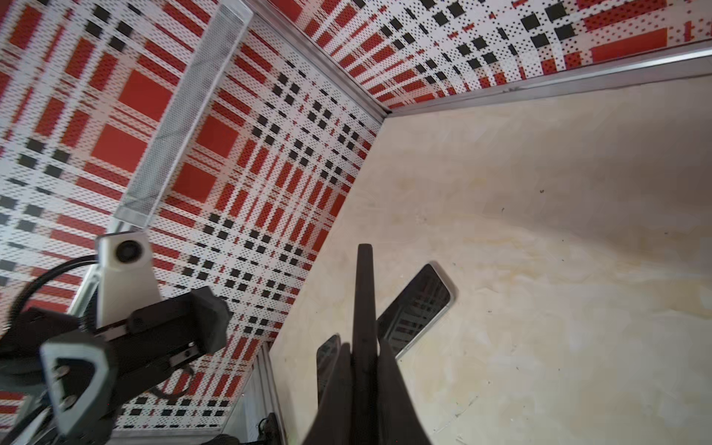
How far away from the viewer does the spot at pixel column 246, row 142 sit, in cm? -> 61.6 cm
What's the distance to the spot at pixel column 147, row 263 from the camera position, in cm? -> 25.8 cm
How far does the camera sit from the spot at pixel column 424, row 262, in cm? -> 40.7 cm
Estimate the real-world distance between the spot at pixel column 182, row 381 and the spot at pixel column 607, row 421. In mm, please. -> 864 mm
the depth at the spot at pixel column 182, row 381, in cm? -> 66.9 cm
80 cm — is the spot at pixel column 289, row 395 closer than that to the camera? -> yes
